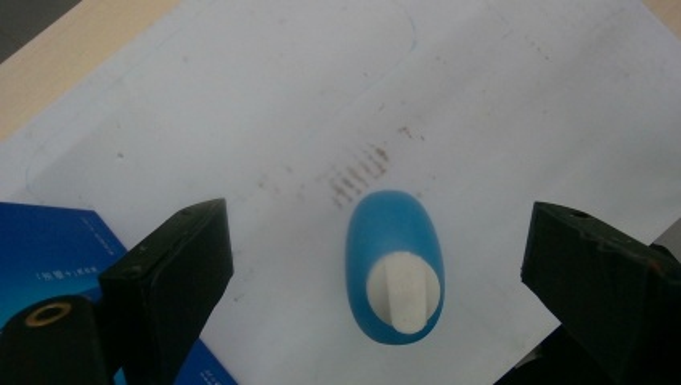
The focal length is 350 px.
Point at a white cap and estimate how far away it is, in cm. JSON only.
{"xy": [403, 284], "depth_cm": 14.9}
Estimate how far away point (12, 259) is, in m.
0.228
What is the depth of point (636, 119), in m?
0.350
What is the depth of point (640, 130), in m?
0.349
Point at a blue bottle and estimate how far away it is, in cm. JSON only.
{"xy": [394, 257], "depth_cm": 15.9}
